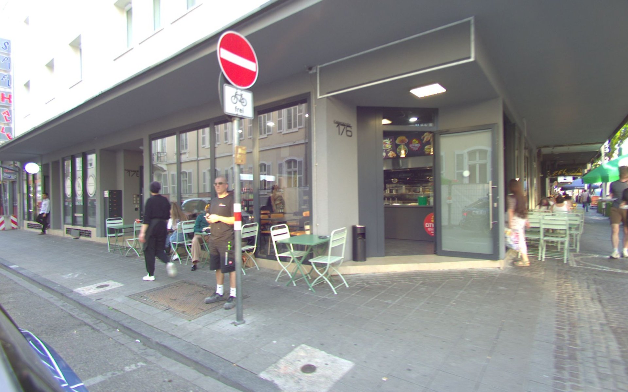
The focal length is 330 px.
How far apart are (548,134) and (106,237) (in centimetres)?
1606

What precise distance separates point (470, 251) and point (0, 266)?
1055 centimetres

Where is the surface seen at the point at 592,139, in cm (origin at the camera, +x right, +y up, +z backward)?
(1152, 220, -1325)

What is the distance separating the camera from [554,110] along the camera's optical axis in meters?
8.75

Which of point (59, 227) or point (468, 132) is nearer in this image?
point (468, 132)

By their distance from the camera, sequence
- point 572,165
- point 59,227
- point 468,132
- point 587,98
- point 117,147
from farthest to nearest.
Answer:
point 572,165 > point 59,227 > point 117,147 > point 587,98 > point 468,132

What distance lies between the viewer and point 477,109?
594 cm

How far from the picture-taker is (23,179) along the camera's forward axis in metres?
17.1

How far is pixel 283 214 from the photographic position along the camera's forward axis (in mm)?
7766

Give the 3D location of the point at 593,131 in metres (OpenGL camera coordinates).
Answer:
(10.08, 2.20, -11.57)

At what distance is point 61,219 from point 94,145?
429 cm

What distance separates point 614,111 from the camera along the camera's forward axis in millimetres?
8881

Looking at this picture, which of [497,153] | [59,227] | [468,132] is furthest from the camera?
[59,227]

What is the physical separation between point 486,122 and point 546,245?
3.44m

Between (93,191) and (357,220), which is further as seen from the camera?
(93,191)

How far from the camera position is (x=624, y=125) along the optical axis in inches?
405

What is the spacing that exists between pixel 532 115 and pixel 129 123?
1138 cm

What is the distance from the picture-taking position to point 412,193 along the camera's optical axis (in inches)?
420

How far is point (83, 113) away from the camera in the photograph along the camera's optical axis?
8039 millimetres

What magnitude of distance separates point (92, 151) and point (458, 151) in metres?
11.5

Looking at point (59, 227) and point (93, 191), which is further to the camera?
point (59, 227)

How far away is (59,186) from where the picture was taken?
14.3 metres

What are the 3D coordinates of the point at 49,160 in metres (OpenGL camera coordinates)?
(-11.28, 1.44, -14.20)
